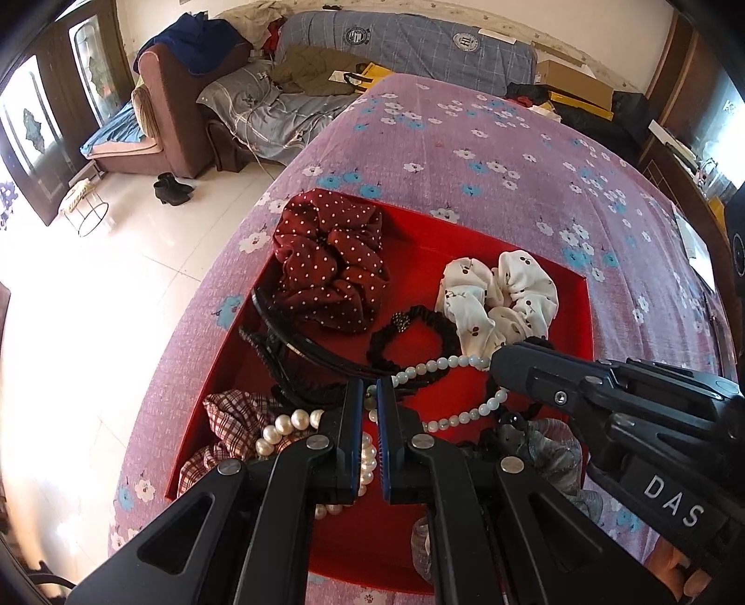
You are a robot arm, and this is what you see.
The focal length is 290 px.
> For grasp planning: is the width of the dotted maroon scrunchie near (x=330, y=260) less than 0.05 metres? Yes or no?
no
> If you use the shallow red tray near (x=580, y=326) as a reference, is the dotted maroon scrunchie near (x=330, y=260) on the left or the right in the photo?
left
> Looking through the camera, how would the plaid scrunchie near (x=232, y=413) have to move, left/right, up/down and forward/back, to end up at the shallow red tray near (x=580, y=326)? In m, please. No need to be exact.
right: 0.24, up: 0.04, forward: 0.05
> In the frame, which way do you look from the plaid scrunchie near (x=232, y=413) to find the dotted maroon scrunchie near (x=330, y=260): down or up?
up
